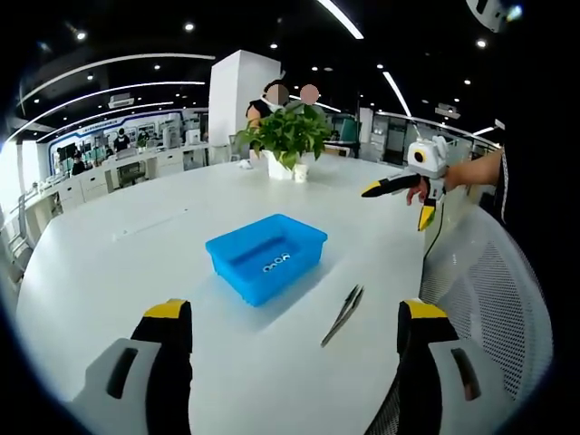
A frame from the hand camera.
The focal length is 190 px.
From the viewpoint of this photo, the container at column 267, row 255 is 33.7 cm away.
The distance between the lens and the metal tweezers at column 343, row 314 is 22.9 cm.
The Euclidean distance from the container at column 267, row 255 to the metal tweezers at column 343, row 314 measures 17.0 cm.
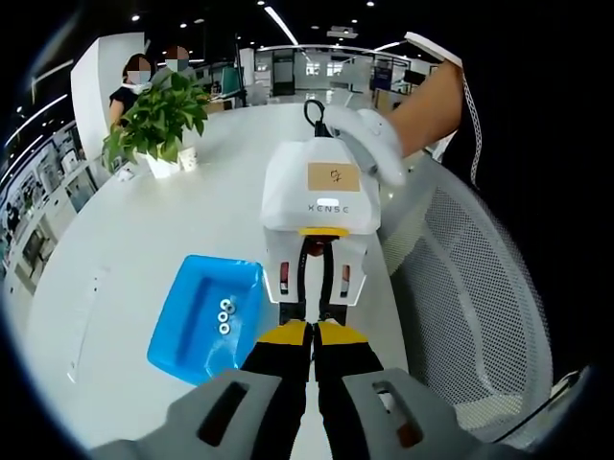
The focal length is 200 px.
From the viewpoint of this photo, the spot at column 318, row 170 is 9.5 cm away.
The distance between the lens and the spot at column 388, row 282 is 28.4 cm.
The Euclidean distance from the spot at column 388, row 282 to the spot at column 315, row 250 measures 16.7 cm.
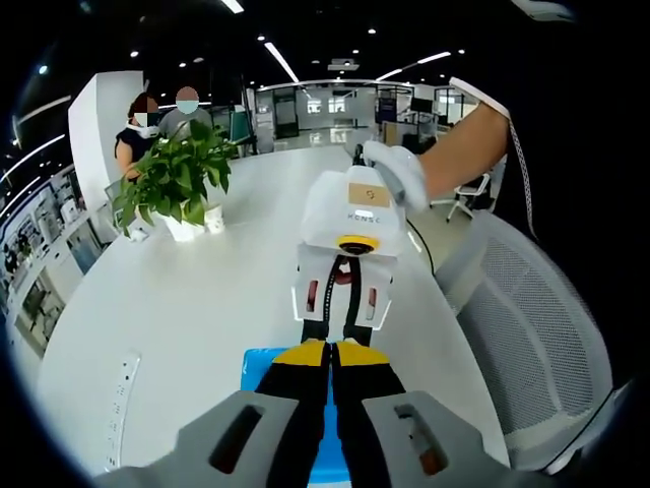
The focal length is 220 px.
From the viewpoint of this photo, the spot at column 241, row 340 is 29.4 cm away.
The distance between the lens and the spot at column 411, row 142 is 429.1 cm.
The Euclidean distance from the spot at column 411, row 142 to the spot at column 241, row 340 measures 514.5 cm.
